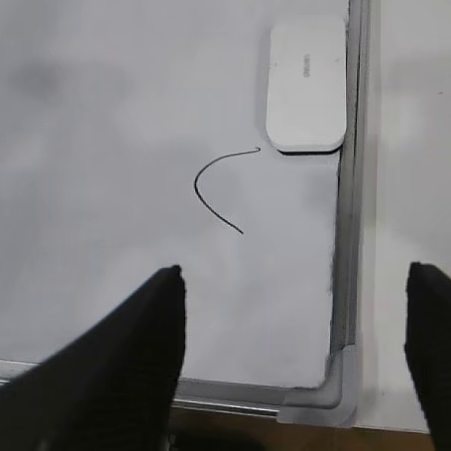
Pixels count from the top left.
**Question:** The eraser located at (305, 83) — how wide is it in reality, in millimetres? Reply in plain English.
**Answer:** In reality, the eraser located at (305, 83) is 62 mm wide.

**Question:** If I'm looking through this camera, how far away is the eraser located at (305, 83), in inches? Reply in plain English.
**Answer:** The eraser located at (305, 83) lies at roughly 15.3 in from the camera.

